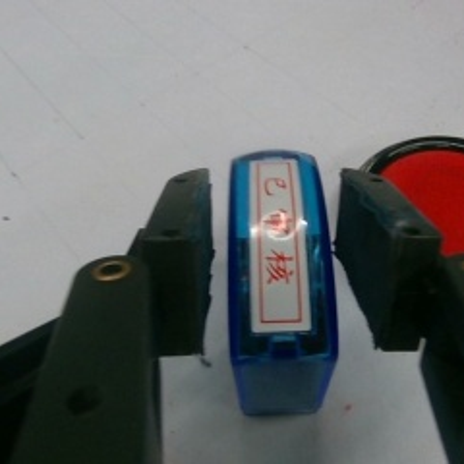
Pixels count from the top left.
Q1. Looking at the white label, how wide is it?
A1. 0.010 meters

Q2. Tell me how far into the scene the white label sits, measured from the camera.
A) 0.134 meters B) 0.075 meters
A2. B

